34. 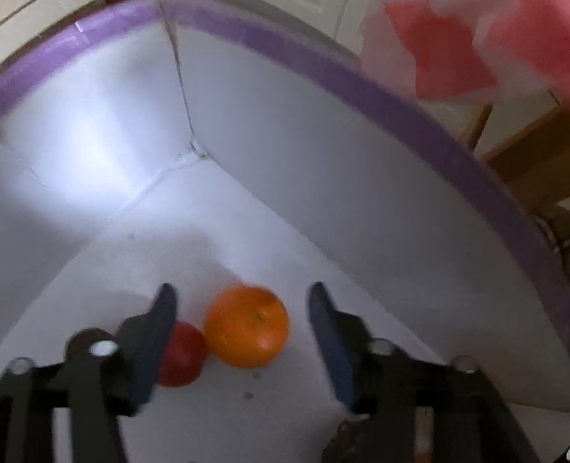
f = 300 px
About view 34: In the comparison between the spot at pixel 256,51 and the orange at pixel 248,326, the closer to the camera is the spot at pixel 256,51.
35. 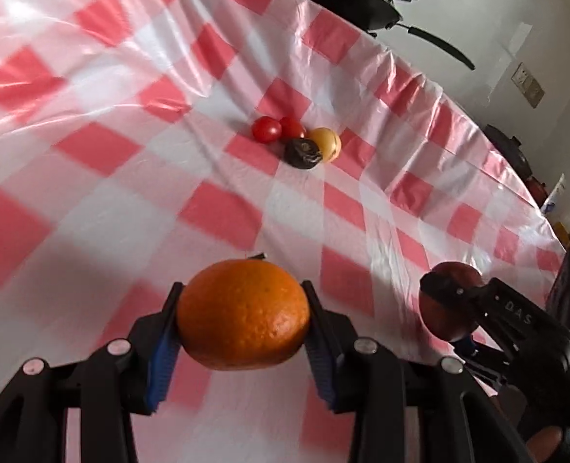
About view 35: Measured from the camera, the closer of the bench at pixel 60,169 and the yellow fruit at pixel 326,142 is the bench.
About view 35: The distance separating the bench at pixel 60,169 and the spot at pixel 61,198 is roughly 1 inch.
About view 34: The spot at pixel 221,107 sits 5 inches from the camera.
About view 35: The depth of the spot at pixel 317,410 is 6 inches.
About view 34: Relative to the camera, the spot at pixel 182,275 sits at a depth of 6 inches.
